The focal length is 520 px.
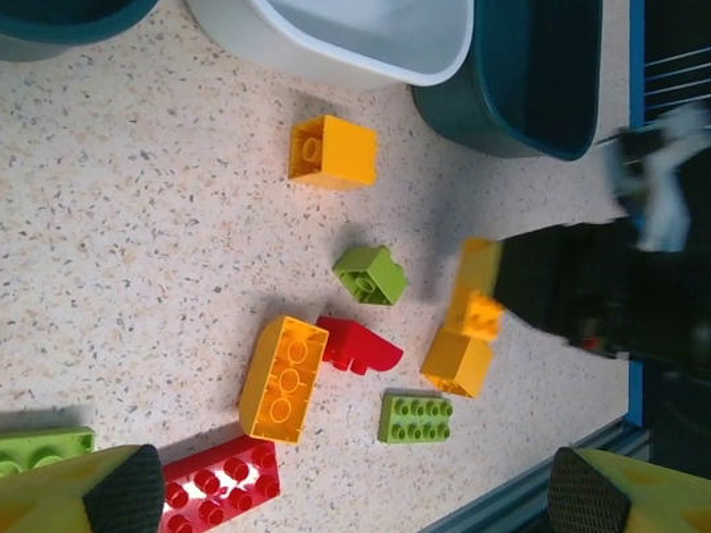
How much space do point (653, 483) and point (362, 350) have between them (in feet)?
0.74

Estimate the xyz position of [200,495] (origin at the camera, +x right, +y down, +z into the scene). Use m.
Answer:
(-0.074, 0.109, 0.241)

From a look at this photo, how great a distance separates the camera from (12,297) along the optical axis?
8.14 inches

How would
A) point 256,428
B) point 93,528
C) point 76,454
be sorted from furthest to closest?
1. point 256,428
2. point 76,454
3. point 93,528

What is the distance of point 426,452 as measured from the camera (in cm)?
37.8

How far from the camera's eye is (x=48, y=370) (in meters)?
0.21

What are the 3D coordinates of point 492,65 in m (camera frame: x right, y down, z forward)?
(0.112, -0.164, 0.426)

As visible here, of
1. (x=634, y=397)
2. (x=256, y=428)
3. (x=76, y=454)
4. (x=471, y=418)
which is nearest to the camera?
(x=76, y=454)

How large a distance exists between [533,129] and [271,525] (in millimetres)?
365

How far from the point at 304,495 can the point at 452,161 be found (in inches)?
10.22

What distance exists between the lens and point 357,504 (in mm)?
333

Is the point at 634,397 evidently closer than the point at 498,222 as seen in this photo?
No

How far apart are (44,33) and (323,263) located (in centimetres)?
18.7

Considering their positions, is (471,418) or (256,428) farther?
(471,418)

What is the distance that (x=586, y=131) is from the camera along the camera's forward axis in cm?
40.9

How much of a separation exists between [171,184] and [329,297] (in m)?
0.12

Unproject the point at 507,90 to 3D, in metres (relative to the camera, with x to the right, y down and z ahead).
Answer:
(0.128, -0.148, 0.441)

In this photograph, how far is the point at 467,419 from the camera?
41.2cm

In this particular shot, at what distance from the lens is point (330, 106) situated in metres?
0.32

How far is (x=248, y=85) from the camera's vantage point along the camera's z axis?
0.28 metres

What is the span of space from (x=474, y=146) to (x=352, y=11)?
4.98 inches

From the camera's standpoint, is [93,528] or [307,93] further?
[307,93]

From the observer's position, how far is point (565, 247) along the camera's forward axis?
0.926 ft
